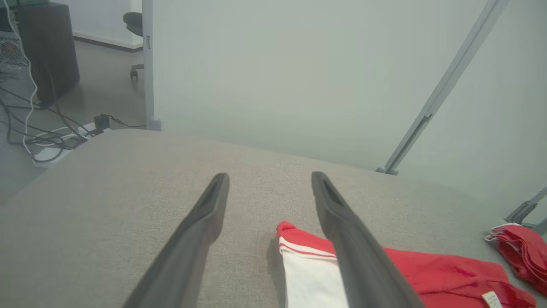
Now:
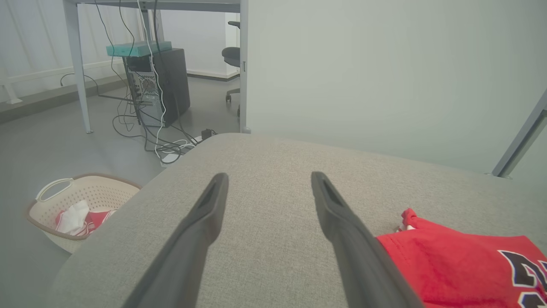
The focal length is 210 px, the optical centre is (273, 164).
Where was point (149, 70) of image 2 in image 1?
[10, 29]
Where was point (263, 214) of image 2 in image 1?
hidden
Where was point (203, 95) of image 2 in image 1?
[100, 68]
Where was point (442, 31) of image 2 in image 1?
[356, 38]
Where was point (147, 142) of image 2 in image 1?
[11, 131]
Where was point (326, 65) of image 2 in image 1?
[247, 55]
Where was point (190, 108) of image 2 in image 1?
[80, 83]
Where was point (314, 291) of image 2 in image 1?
out of view
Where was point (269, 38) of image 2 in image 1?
[180, 12]
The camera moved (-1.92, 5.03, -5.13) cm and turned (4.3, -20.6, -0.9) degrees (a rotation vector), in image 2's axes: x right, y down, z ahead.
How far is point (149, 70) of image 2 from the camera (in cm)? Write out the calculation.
Same point in image 1: (10, 29)
Lens distortion: too large to triangulate
Depth by eye ≈ 132.6 cm
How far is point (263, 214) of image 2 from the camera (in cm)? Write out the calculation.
Same point in image 1: hidden, so can't triangulate
Depth by eye ≈ 31.5 cm
